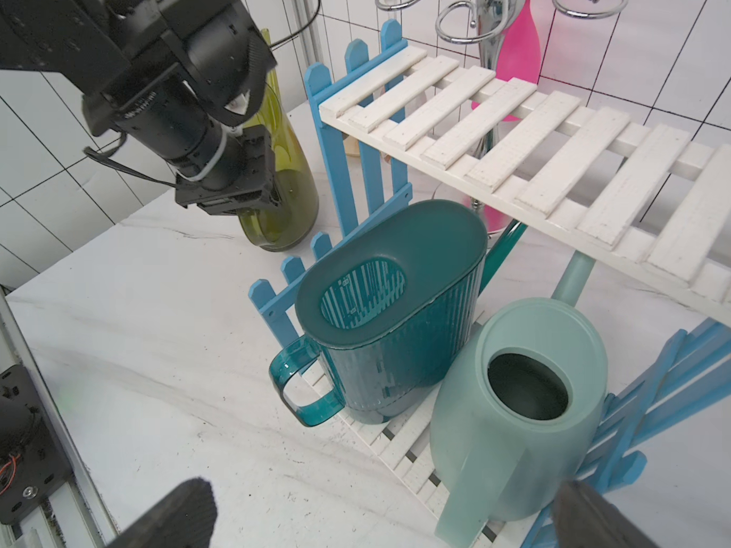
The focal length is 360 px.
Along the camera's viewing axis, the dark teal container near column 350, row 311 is 30 cm out.
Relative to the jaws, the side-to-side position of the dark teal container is 3 cm left.
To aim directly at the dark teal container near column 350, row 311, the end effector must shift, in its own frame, down.
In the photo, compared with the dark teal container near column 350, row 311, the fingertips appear lower.
